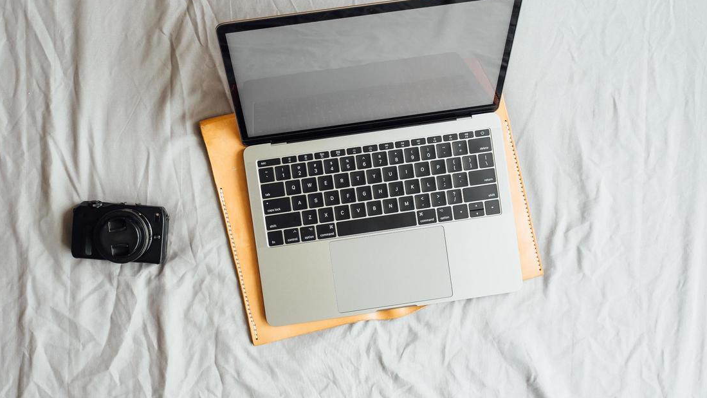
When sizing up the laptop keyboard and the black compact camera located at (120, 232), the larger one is the laptop keyboard.
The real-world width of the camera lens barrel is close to 0.063 m.
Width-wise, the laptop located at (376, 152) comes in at 0.301 m.
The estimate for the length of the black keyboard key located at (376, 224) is 0.091 m.
